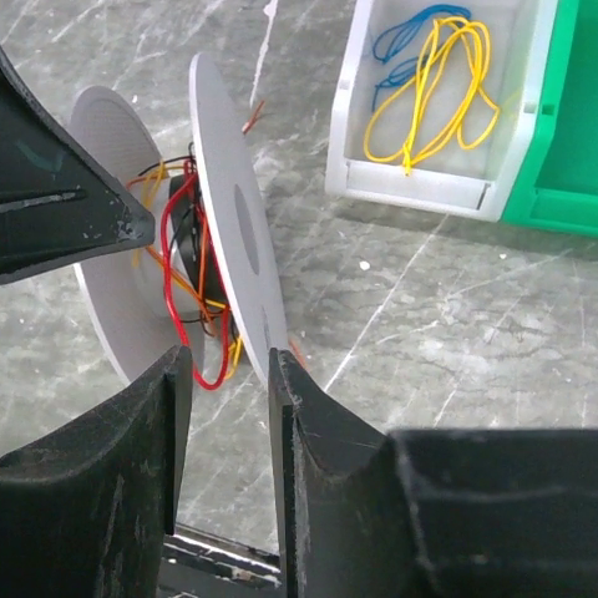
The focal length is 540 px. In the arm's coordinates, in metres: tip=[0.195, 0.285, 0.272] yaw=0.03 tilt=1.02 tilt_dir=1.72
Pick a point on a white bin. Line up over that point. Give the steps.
White bin: pixel (459, 183)
Spot straight below the gripper: (316, 370)
Gap right in the picture ≈ 0.102 m
Gap up in the picture ≈ 0.121 m
Picture right, in the arm's axes = (cos(yaw), sin(yaw)) = (cos(0.03), sin(0.03)) = (1.000, 0.030)
Picture up, in the arm's axes = (-sin(yaw), cos(yaw)) = (-0.030, 1.000)
Move = gap right × picture right + gap up × picture up = 0.102 × (1.000, 0.030) + 0.121 × (-0.030, 1.000) = (0.098, 0.124) m
New position = tip + move = (0.195, 0.285) + (0.098, 0.124) = (0.293, 0.409) m
Length of the move = √(0.098² + 0.124²) = 0.158 m
Already lined up (within 0.02 m)? 0.158 ≥ 0.02, so no
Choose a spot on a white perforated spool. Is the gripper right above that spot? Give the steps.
White perforated spool: pixel (136, 333)
Spot straight below the gripper: (316, 370)
Gap right in the picture ≈ -0.075 m
Gap up in the picture ≈ 0.018 m
Picture right, in the arm's axes = (cos(yaw), sin(yaw)) = (cos(0.03), sin(0.03)) = (1.000, 0.030)
Picture up, in the arm's axes = (-sin(yaw), cos(yaw)) = (-0.030, 1.000)
Move = gap right × picture right + gap up × picture up = -0.075 × (1.000, 0.030) + 0.018 × (-0.030, 1.000) = (-0.076, 0.016) m
New position = tip + move = (0.195, 0.285) + (-0.076, 0.016) = (0.119, 0.301) m
Length of the move = √((-0.076)² + 0.016²) = 0.078 m
Lined up (within 0.02 m)? 0.078 ≥ 0.02, so no
